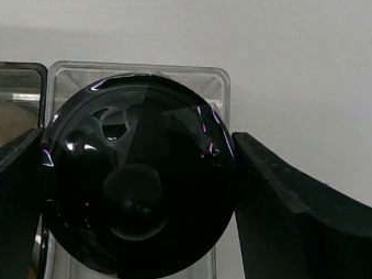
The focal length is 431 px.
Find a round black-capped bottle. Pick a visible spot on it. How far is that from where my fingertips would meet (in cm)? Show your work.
Where the fingertips would meet: at (139, 140), depth ≈ 14.9 cm
Round black-capped bottle: at (136, 200), depth ≈ 11.9 cm
Forward = object depth − fingertip depth = 11.9 − 14.9 = -3.0 cm
Right of the fingertips ≈ 0.0 cm
Down from the fingertips ≈ 1.3 cm
Total distance = √(forward² + right² + down²) = √((-3.0)² + 0.0² + 1.3²) = 3.3 cm
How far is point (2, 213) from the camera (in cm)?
10.4
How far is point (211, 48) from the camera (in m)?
0.258
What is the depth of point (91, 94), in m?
0.130
